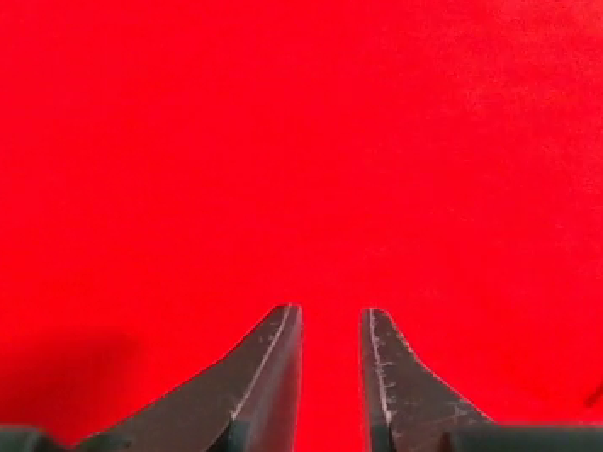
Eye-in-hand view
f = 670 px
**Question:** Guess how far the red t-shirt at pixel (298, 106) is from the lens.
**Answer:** 8.9 in.

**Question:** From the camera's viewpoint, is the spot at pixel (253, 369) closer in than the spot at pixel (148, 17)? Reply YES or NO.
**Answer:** YES.

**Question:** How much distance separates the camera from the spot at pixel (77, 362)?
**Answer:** 7.4 in.

